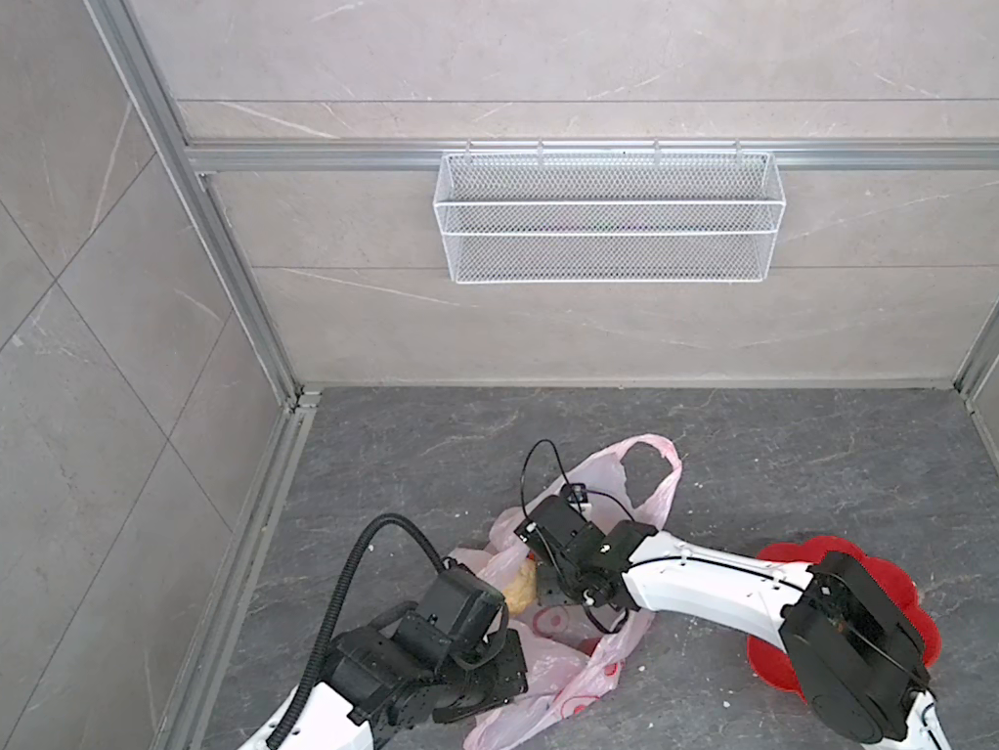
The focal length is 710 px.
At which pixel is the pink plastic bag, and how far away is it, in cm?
(577, 661), 82.6 cm
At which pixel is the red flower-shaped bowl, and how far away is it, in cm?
(898, 585), 95.1 cm
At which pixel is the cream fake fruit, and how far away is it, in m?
(522, 594), 0.916 m
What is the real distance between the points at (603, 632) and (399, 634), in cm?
27.2
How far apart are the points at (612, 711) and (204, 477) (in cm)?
65.7
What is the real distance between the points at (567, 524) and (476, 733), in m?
0.231
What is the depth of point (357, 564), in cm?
59.2
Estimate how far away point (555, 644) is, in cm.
84.0
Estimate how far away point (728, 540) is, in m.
1.041
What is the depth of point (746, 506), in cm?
108.0
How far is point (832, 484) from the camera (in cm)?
110.8
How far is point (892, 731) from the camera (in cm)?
55.0
